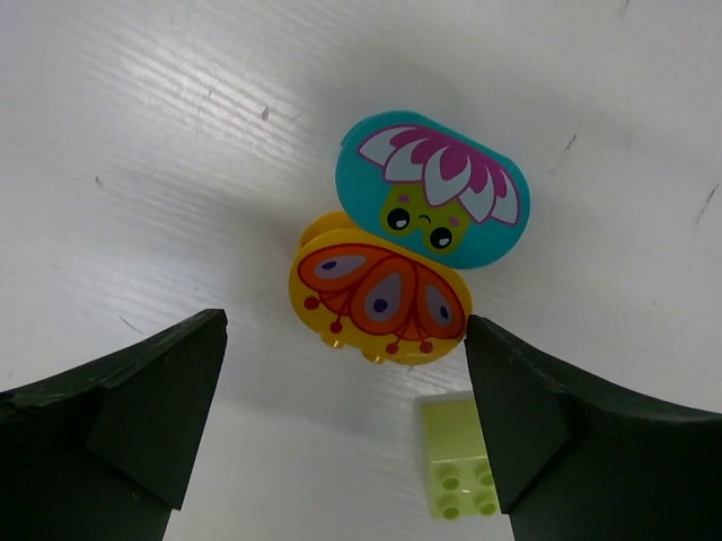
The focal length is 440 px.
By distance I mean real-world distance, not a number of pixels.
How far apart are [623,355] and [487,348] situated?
4.31 inches

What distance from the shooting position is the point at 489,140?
0.16 metres

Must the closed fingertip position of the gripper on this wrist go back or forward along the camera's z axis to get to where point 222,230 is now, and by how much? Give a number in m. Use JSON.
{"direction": "forward", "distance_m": 0.019}

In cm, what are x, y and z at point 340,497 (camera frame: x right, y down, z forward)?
(-1.0, 10.7, 21.2)

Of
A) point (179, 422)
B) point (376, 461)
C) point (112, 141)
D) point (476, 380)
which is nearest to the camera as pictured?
point (179, 422)

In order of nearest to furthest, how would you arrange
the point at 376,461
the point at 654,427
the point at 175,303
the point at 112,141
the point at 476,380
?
the point at 654,427 → the point at 476,380 → the point at 112,141 → the point at 175,303 → the point at 376,461

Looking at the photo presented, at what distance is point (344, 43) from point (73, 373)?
0.13 m

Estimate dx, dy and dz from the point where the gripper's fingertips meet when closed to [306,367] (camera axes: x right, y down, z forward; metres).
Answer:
(-0.017, 0.023, 0.039)

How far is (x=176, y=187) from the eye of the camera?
0.16 m

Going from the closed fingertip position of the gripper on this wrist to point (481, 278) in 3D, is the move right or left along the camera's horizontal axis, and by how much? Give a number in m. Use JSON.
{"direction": "right", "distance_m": 0.055}

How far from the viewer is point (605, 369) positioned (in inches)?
7.75

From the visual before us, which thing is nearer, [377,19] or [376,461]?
[377,19]

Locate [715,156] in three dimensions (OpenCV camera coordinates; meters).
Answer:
(0.137, -0.046, 0.169)

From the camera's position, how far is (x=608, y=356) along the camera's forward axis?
0.20 metres

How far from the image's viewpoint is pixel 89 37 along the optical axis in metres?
0.15

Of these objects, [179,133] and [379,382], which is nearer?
[179,133]

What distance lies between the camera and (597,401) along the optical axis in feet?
0.25

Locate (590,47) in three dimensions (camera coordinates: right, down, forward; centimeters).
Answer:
(8.1, -8.0, 15.5)

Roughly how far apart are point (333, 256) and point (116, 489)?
0.270 feet

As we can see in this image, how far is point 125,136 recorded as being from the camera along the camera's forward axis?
0.16 m

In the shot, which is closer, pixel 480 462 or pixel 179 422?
pixel 179 422

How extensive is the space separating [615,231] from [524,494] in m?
0.12

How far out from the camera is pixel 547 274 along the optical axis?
0.594 ft

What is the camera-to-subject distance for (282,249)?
17.2 centimetres

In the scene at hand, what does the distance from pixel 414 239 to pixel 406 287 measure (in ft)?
0.05

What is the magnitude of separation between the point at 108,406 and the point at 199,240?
9.6 centimetres

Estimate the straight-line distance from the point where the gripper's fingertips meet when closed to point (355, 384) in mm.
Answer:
53
